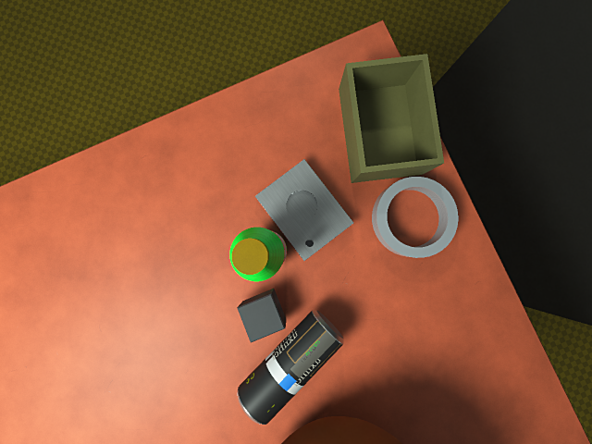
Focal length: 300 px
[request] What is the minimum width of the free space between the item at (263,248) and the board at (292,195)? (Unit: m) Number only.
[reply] 0.004
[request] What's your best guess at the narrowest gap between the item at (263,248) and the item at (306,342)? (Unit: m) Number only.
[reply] 0.066
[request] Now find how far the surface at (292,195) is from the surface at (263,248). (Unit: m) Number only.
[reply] 0.151
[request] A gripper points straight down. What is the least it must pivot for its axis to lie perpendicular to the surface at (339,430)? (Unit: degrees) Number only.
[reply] 82
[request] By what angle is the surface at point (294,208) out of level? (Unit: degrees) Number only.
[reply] 0
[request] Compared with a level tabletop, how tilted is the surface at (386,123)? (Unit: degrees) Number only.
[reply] 0
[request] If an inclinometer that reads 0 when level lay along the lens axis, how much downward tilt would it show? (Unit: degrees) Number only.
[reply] 86
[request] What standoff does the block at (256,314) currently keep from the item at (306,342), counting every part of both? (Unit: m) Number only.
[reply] 0.011
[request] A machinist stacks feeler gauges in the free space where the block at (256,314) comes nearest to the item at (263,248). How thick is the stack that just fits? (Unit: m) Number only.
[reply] 0.023
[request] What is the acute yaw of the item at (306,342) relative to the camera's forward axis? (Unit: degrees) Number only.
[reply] 44
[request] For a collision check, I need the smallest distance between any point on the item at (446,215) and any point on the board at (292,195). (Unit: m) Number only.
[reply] 0.027
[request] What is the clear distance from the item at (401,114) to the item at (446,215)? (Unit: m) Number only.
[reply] 0.005
